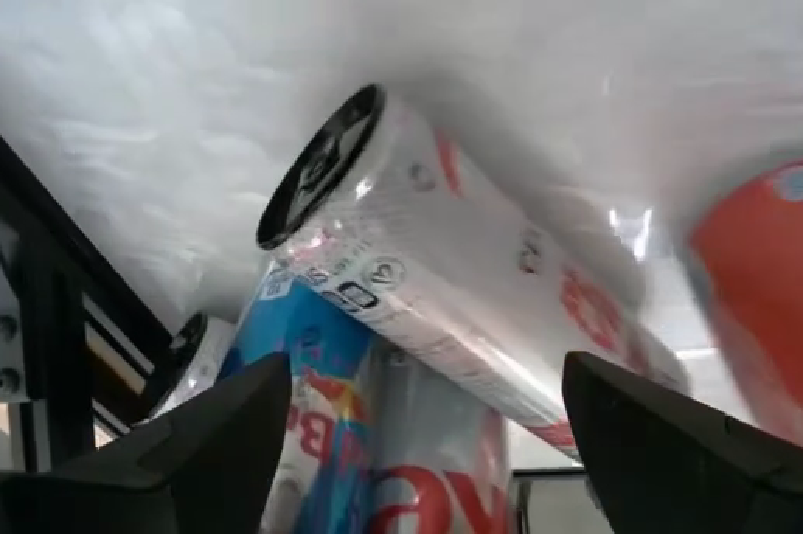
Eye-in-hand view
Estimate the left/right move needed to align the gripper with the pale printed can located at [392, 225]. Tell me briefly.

Something like 7 millimetres left.

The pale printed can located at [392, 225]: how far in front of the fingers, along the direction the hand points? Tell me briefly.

Something like 25 millimetres.

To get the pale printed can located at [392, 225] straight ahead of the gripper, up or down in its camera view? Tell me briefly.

Should be up.

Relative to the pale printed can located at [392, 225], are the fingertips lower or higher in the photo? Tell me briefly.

The fingertips are lower in the photo.

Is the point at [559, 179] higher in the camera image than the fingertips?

Yes.

